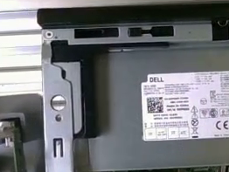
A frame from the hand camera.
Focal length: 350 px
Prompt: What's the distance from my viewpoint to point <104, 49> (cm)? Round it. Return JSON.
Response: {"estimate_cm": 22}

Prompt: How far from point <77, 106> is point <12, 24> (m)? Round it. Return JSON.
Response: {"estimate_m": 0.21}

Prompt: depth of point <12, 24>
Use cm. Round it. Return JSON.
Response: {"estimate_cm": 38}

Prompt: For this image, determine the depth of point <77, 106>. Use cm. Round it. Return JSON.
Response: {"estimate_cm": 21}

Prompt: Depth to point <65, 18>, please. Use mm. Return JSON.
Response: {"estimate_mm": 213}

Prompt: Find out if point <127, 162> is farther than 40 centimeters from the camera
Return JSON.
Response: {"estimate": false}

